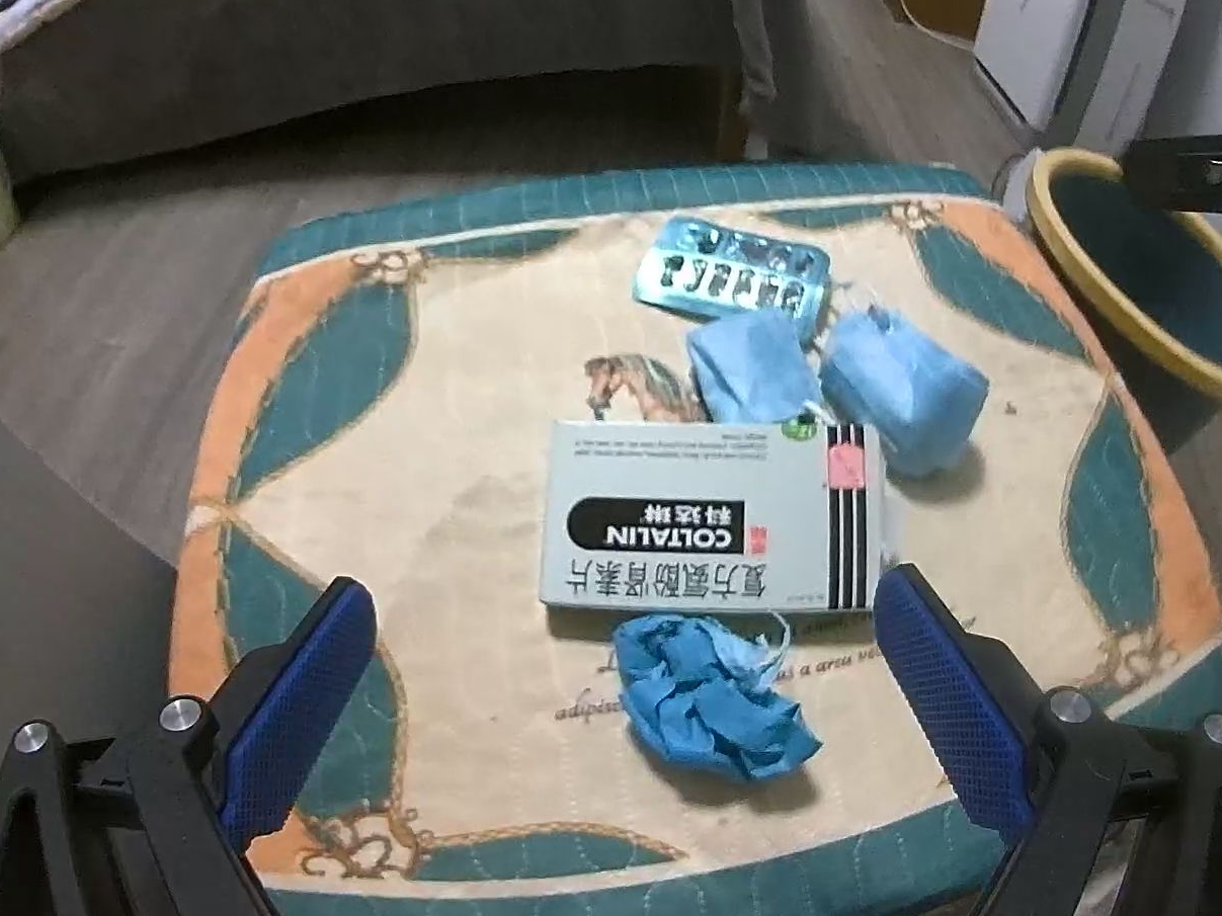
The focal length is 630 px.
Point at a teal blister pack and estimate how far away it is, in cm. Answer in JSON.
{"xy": [734, 274], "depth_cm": 32.5}
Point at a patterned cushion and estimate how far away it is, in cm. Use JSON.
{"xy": [324, 467], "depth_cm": 26.8}
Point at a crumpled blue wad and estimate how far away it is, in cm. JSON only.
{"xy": [709, 699], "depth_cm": 18.0}
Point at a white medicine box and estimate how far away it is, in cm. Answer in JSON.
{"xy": [709, 517], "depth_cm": 22.3}
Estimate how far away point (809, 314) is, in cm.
30.7
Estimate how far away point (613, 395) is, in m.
0.294
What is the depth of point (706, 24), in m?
0.651
